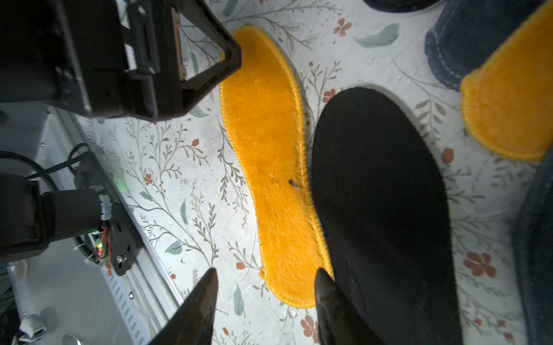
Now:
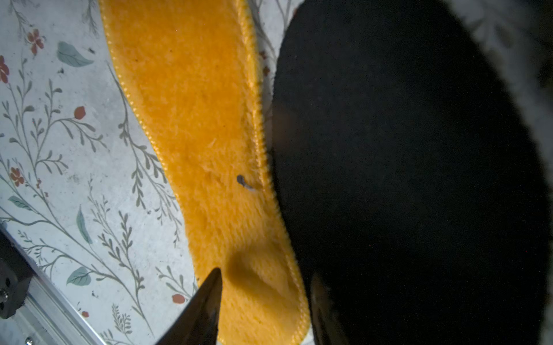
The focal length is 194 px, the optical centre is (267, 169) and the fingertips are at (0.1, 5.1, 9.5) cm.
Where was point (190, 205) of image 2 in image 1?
[260, 197]
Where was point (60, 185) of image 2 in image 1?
[175, 185]
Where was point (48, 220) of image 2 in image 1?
[162, 207]
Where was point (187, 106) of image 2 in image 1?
[263, 141]
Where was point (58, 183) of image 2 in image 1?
[173, 184]
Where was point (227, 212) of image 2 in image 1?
[281, 202]
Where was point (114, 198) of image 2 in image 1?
[207, 194]
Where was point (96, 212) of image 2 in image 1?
[194, 203]
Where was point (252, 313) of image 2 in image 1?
[293, 272]
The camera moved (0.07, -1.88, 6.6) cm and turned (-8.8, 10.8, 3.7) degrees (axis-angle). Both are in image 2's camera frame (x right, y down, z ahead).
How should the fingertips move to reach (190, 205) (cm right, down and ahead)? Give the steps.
Match in image 1: (260, 197)
Lens distortion: small
Without the rotation = (260, 197) rotated by (8.8, -10.8, -3.7) degrees = (224, 169)
Shift in y = 169 - 205 = -36 px
Pixels from centre = 169 - 169 = 0 px
Depth = (focal length * move down - pixels from centre * move ahead) / shift = (194 * (-1.88) - 0 * 6.6) / (-36) = (-364.72 - 0) / (-36) = -364.72 / (-36) = 10.1 cm
Right of the camera = (x - centre x) * depth / focal length = (190 - 267) * 10.1 / 194 = -4.0 cm
Down from the camera = (y - centre y) * depth / focal length = (205 - 169) * 10.1 / 194 = 1.9 cm
Offset = (right, down, depth) - fingertips = (-4.0, 1.9, 10.1) - (0.1, 5.1, 9.5) = (-4.1, -3.2, 0.6) cm
Would closing now pinch that exact spot? no
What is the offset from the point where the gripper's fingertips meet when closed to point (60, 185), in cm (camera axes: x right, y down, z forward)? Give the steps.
Match in image 1: (175, 185)
Lens distortion: small
Without the rotation = (175, 185) rotated by (8.8, -10.8, -3.7) degrees = (126, 163)
Shift in x = 126 - 60 = 66 px
Pixels from centre = 126 - 267 = -141 px
Depth = (focal length * move right - pixels from centre * move ahead) / shift = (194 * 0.07 - (-141) * 6.6) / 66 = (13.58 - (-930.6)) / 66 = 944.18 / 66 = 14.3 cm
Right of the camera = (x - centre x) * depth / focal length = (60 - 267) * 14.3 / 194 = -15.3 cm
Down from the camera = (y - centre y) * depth / focal length = (185 - 169) * 14.3 / 194 = 1.2 cm
Offset = (right, down, depth) - fingertips = (-15.3, 1.2, 14.3) - (0.1, 5.1, 9.5) = (-15.4, -3.9, 4.8) cm
Would closing now pinch that exact spot? no
